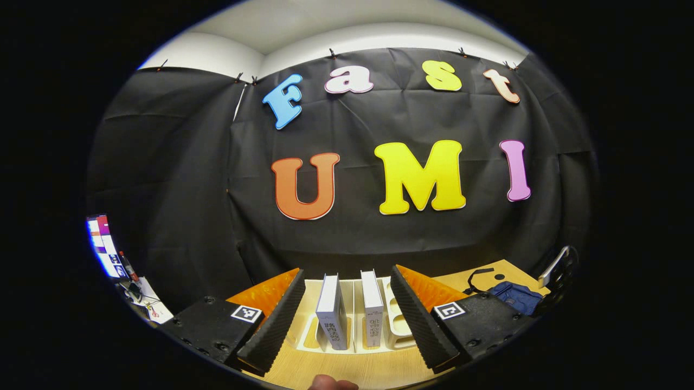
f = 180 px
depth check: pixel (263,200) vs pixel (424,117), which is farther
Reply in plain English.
Of pixel (263,200) and pixel (424,117), the more distant from the viewpoint is pixel (263,200).
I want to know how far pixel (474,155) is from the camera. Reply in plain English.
The photo places pixel (474,155) at a depth of 0.546 metres.
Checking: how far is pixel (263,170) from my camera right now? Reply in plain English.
Pixel (263,170) lies at roughly 0.759 metres from the camera.
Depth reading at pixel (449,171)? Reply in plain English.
From the viewpoint of this photo, pixel (449,171) is 0.576 metres away.
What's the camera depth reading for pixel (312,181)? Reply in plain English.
The depth of pixel (312,181) is 0.709 metres.
